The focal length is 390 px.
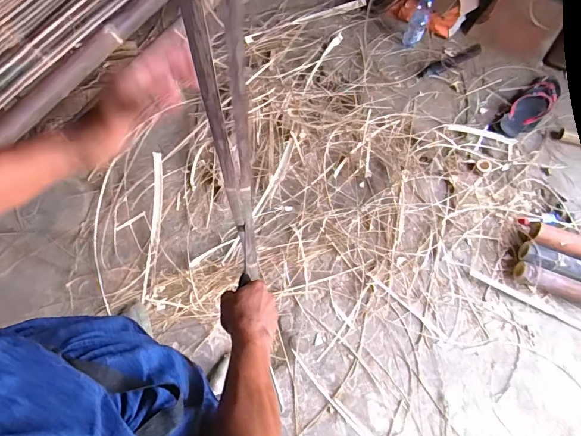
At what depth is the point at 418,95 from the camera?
59.22 inches

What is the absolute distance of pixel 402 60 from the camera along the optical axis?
1.549 meters

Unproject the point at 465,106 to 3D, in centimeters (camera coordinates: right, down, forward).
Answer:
(65.8, -41.8, 148.1)

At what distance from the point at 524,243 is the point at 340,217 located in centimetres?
62.1

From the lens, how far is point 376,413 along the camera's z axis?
3.876ft

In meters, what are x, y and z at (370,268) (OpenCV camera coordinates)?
(0.267, 0.170, 1.312)

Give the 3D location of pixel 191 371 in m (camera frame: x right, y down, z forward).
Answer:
(-0.121, 0.188, 0.482)

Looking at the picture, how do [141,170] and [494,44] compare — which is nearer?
[141,170]

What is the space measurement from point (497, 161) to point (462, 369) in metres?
0.741

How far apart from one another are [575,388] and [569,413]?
3.02 inches

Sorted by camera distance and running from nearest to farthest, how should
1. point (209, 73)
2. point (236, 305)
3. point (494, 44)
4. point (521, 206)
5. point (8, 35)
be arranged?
point (209, 73) → point (236, 305) → point (8, 35) → point (521, 206) → point (494, 44)

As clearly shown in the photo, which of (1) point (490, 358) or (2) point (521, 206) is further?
(2) point (521, 206)

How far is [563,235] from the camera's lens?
4.272 feet

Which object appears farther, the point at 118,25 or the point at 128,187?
the point at 128,187

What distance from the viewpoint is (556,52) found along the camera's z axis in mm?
1488

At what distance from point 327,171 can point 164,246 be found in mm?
617

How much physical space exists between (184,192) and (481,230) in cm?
104.5

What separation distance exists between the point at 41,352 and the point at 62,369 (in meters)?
0.020

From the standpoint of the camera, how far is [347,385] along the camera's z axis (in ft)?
3.960

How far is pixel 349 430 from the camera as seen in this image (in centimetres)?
116.8

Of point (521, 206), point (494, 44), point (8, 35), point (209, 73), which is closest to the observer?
point (209, 73)

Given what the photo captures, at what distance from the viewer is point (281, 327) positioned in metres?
1.265

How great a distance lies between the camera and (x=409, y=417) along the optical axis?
1.179 m
